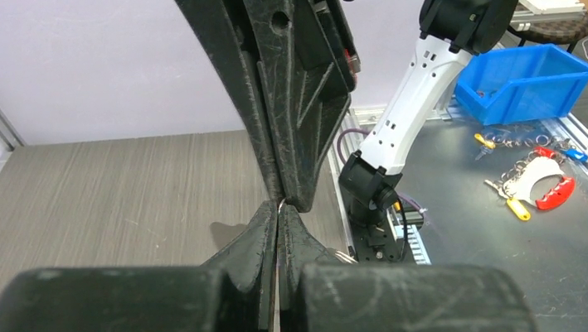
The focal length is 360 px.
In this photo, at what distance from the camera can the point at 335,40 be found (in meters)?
0.181

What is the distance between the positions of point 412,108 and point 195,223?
0.423 metres

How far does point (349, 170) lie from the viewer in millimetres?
562

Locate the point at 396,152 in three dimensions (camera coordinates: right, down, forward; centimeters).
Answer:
(14.5, -1.9, 51.3)

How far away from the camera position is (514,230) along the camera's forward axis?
25.06 inches

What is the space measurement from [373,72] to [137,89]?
0.519 metres

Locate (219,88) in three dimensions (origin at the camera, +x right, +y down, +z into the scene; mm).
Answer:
(-164, -171, 783)

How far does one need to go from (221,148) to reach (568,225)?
2.231 feet

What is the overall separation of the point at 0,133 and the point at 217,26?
900 millimetres

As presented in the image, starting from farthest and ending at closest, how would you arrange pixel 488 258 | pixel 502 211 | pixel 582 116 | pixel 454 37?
pixel 582 116 → pixel 502 211 → pixel 488 258 → pixel 454 37

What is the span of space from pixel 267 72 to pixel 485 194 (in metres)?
0.666

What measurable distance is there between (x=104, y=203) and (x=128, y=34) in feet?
1.092

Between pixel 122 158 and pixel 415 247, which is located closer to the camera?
pixel 415 247

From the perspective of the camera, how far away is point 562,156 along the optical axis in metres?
0.756

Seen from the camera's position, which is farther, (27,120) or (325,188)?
(27,120)

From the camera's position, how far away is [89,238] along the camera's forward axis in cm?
63.2

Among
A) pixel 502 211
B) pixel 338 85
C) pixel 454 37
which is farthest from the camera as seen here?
pixel 502 211

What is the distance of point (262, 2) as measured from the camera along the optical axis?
0.149 metres

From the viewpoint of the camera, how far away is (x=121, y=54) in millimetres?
707

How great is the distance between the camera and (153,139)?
81.8 centimetres

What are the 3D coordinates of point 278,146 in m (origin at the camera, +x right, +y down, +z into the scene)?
(-0.007, -0.008, 0.153)

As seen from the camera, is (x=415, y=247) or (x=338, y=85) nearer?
(x=338, y=85)

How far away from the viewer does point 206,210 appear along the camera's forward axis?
674 mm
